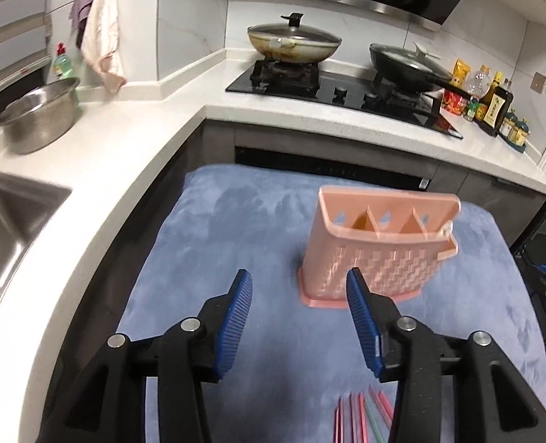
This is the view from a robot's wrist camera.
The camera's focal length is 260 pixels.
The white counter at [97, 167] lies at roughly 0.391 meters from the camera.
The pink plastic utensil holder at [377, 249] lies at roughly 0.235 meters from the camera.
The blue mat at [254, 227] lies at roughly 0.409 meters from the camera.
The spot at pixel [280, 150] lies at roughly 0.687 meters from the camera.
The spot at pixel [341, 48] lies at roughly 0.920 meters from the camera.
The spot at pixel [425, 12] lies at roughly 0.647 meters from the camera.
